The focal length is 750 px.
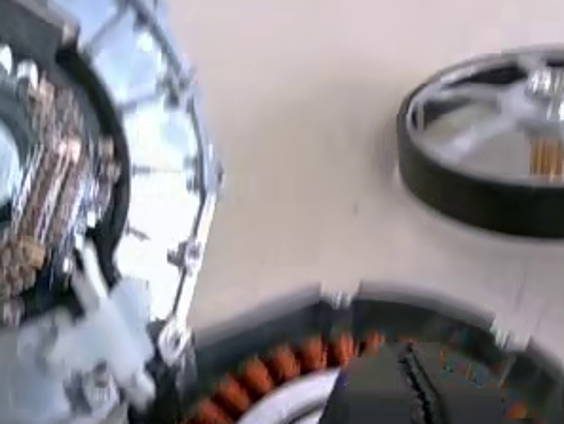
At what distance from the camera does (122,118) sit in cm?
13.6

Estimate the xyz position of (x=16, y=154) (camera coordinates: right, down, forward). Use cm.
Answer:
(-4.3, -0.9, 12.4)

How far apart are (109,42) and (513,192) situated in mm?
92

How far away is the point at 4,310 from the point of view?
0.12m

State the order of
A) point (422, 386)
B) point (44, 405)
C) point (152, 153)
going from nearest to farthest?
point (422, 386)
point (44, 405)
point (152, 153)

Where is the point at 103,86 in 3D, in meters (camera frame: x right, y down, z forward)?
(-0.031, -0.022, 0.135)

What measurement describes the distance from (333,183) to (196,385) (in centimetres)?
8.5

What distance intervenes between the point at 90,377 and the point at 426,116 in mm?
120

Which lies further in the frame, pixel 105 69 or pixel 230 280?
pixel 230 280

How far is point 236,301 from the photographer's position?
0.580 feet

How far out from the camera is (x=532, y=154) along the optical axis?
0.601 feet

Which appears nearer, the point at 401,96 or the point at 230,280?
the point at 230,280

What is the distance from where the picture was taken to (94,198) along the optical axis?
0.13 metres

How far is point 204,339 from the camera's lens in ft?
0.45

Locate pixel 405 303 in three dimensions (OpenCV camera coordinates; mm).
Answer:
(25, 18, 147)

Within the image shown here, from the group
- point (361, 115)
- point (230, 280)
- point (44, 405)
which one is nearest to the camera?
point (44, 405)

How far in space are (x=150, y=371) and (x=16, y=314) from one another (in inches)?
0.99

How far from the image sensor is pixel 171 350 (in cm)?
13.3

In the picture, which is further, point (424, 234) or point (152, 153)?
point (424, 234)

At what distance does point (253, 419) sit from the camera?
0.434ft

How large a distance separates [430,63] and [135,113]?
13.5cm

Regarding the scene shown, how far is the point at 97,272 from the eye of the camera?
12.7 cm

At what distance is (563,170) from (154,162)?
9.6cm
